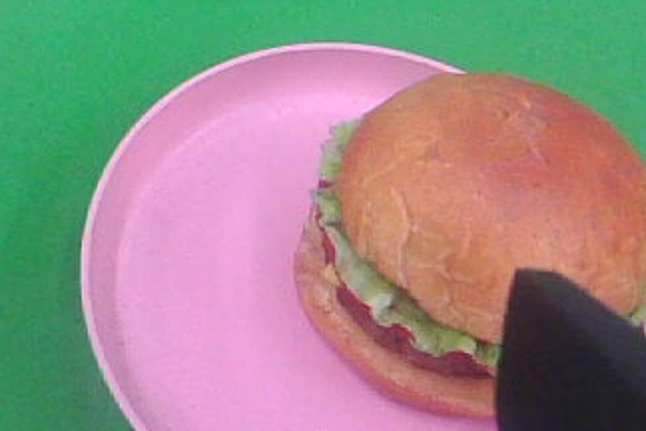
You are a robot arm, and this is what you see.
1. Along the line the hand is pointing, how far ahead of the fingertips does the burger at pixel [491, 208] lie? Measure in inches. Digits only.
7.0
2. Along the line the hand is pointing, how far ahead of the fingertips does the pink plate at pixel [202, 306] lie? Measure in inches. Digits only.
9.0
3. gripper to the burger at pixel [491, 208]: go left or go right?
right
